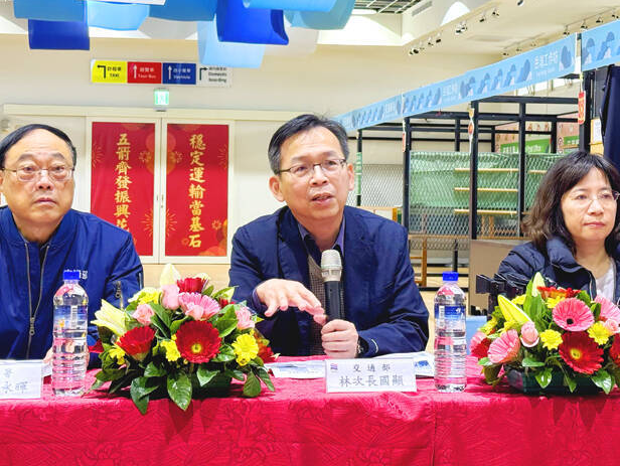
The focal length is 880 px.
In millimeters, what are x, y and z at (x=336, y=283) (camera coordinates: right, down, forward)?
(61, 115, 1997)

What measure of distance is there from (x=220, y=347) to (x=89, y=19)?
15.7ft

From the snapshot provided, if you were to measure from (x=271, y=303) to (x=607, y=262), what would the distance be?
133 cm

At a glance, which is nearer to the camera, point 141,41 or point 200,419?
point 200,419

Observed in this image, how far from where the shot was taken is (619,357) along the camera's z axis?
1801 millimetres

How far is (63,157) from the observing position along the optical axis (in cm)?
254

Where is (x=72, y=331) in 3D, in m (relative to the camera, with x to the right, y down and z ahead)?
(-0.50, 0.21, 1.84)

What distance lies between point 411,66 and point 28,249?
13.0 meters

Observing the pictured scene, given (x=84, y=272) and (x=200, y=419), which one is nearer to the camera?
(x=200, y=419)

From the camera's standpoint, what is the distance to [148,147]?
14.8 meters

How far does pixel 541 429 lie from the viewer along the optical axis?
177cm

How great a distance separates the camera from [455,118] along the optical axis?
9.94 m

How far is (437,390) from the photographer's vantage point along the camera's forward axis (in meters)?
1.86

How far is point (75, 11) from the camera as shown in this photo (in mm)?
6007

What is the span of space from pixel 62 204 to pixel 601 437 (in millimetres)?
1558

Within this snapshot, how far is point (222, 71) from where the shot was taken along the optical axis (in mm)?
14709

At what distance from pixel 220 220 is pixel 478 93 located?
344 inches

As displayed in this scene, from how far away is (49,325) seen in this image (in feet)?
8.12

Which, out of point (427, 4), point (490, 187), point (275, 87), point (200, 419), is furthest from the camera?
point (275, 87)

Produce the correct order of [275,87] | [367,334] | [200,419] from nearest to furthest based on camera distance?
[200,419]
[367,334]
[275,87]

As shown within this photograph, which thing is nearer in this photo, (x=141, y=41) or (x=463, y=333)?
(x=463, y=333)

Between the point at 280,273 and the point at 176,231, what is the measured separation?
12.6m

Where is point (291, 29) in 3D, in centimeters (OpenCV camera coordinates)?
(-27, -296, 1271)
